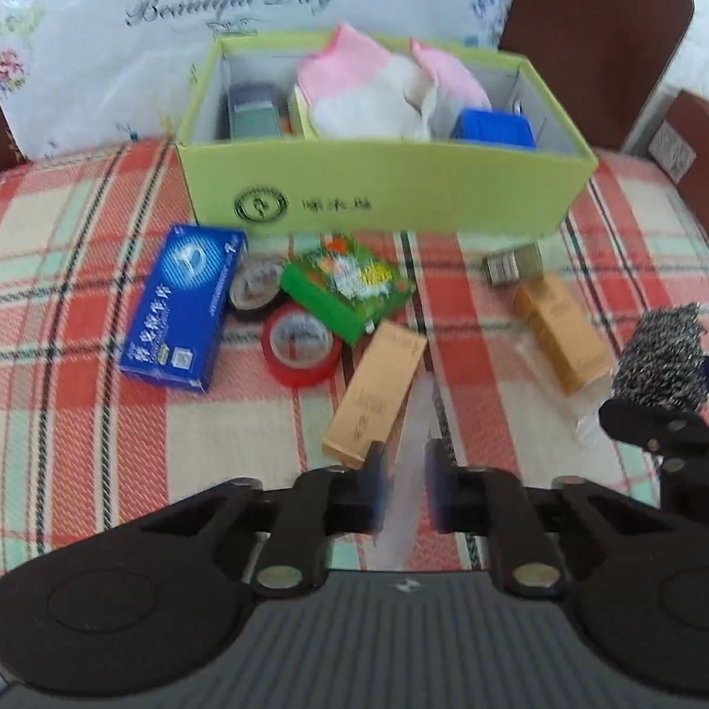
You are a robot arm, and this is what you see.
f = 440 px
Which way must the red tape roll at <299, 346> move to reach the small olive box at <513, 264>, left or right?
right
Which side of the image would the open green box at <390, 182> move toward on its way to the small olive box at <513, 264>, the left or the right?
right
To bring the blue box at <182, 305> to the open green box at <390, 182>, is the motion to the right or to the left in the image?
right
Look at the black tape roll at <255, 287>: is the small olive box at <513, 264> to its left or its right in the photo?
right
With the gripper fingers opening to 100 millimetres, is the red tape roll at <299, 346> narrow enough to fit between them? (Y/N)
Y
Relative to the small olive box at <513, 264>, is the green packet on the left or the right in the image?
left
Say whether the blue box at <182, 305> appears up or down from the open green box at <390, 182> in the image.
down
